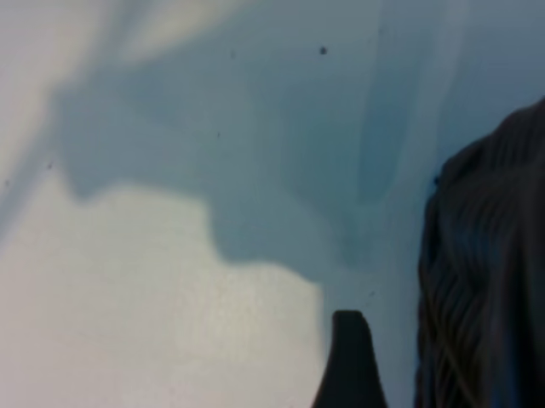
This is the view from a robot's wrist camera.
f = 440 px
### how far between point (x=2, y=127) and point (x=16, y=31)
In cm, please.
2.4

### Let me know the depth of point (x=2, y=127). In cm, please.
11.0

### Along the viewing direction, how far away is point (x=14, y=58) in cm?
10.6

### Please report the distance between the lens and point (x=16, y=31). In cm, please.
10.4

